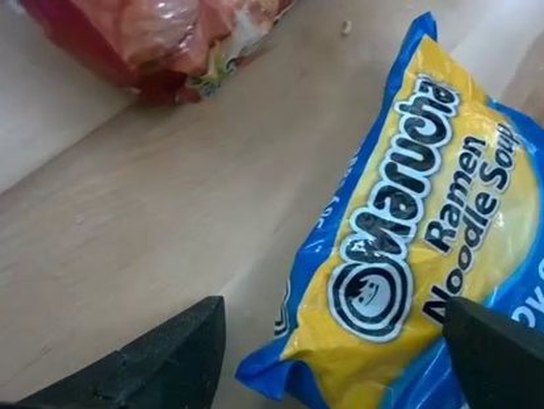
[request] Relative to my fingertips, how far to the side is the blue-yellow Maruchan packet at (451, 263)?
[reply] 1 inch to the right
